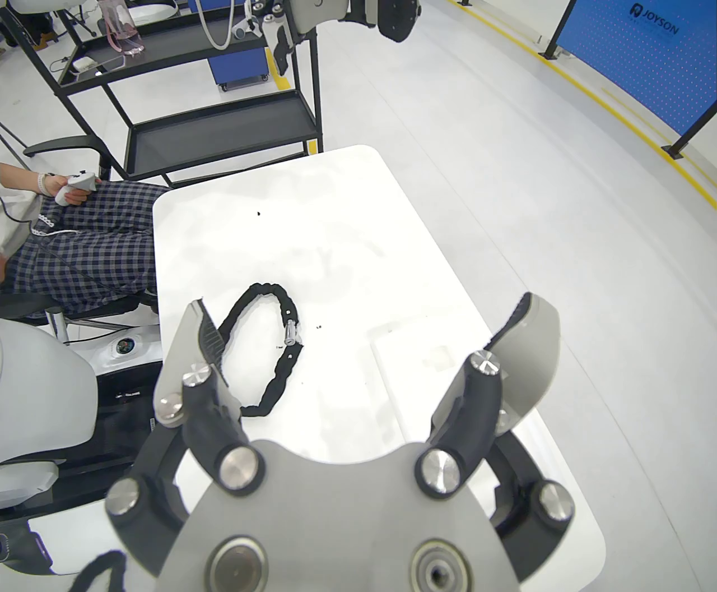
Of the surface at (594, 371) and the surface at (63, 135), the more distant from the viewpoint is the surface at (63, 135).
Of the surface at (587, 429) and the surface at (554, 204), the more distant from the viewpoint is the surface at (554, 204).
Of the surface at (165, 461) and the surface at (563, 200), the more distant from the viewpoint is the surface at (563, 200).
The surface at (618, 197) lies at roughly 1.6 meters from the camera.
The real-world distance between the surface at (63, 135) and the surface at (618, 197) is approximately 3.8 meters.
